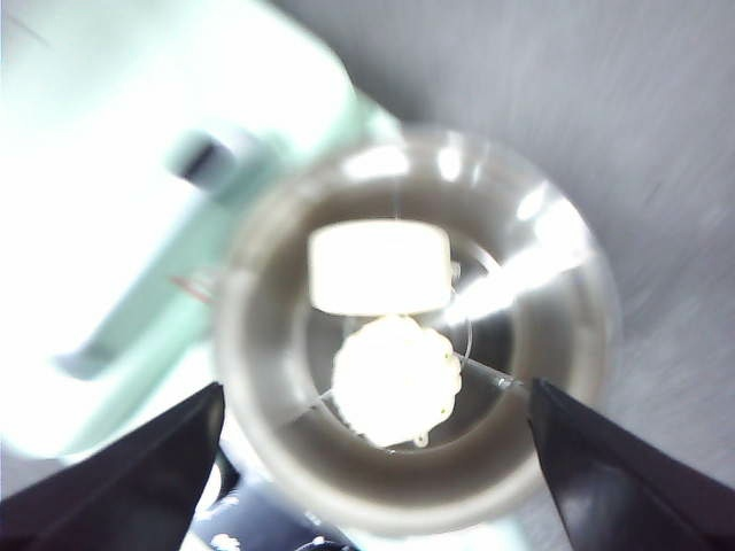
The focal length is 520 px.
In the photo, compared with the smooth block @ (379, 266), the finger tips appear lower.
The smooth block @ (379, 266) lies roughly 96 mm from the fingertips.
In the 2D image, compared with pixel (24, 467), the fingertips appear higher.
